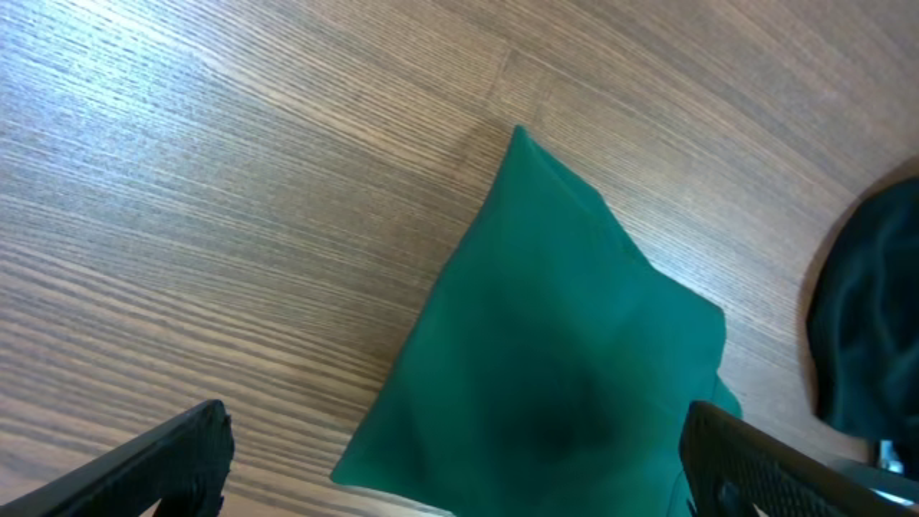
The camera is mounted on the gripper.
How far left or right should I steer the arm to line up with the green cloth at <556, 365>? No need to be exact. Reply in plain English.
6 centimeters right, more or less.
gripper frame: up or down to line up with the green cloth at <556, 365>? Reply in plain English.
The gripper should go down.
